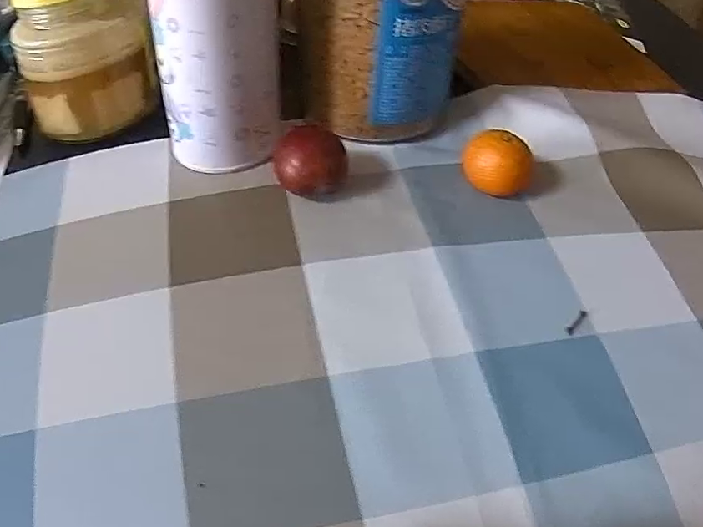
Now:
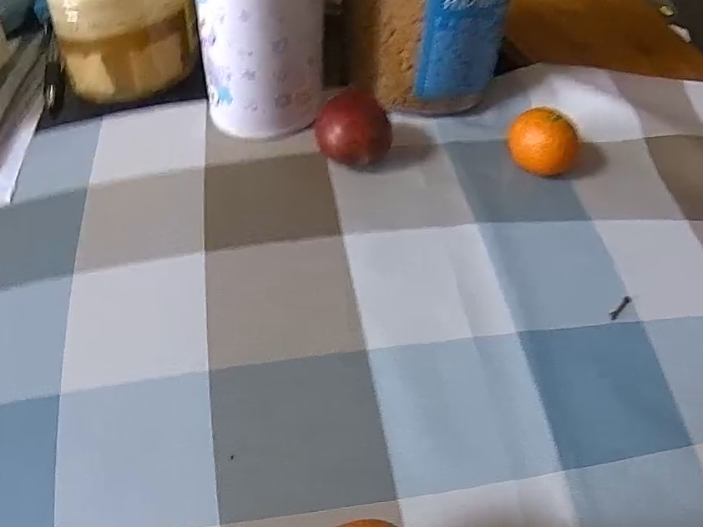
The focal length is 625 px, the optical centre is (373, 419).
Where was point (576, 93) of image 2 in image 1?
[530, 113]
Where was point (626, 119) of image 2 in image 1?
[581, 135]
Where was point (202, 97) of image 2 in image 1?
[164, 134]
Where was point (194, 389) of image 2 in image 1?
[164, 421]
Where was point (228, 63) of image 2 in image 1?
[186, 101]
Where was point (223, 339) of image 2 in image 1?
[190, 371]
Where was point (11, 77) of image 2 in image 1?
out of view
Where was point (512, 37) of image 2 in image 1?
[466, 59]
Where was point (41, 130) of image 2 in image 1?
[10, 171]
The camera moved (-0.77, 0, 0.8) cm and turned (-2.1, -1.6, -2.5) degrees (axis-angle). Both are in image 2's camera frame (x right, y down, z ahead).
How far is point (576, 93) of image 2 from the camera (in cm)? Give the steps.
Match in image 1: (530, 113)
Lens distortion: too large to triangulate
Estimated depth ~ 32.7 cm
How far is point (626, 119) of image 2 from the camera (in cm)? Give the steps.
Match in image 1: (581, 135)
Lens distortion: too large to triangulate
Estimated depth ~ 32.4 cm
